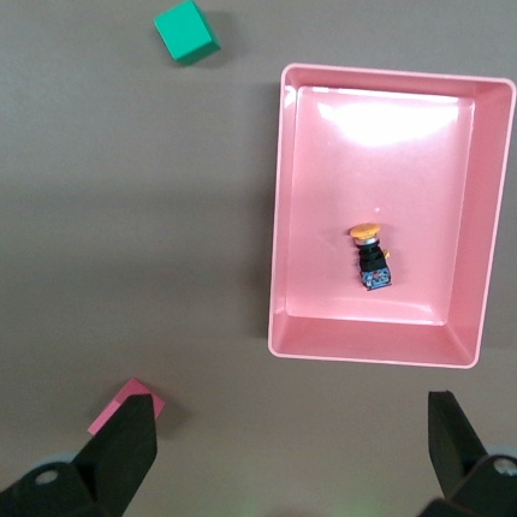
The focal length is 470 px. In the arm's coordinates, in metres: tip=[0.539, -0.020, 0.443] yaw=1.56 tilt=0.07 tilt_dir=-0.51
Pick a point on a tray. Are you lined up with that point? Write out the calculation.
Tray: pixel (492, 203)
Going straight down, the gripper lands at: (322, 216)
Gap right in the picture ≈ 0.184 m
Gap up in the picture ≈ 0.026 m
Picture right, in the arm's axes = (cos(yaw), sin(yaw)) = (cos(1.56), sin(1.56)) = (0.011, 1.000)
Picture up, in the arm's axes = (-sin(yaw), cos(yaw)) = (-1.000, 0.011)
Move = gap right × picture right + gap up × picture up = 0.184 × (0.011, 1.000) + 0.026 × (-1.000, 0.011) = (-0.024, 0.184) m
Target = tip + move = (0.539, -0.020) + (-0.024, 0.184) = (0.515, 0.164) m
Distance to move = √((-0.024)² + 0.184²) = 0.186 m
Lined up (within 0.02 m)? 0.186 ≥ 0.02, so no
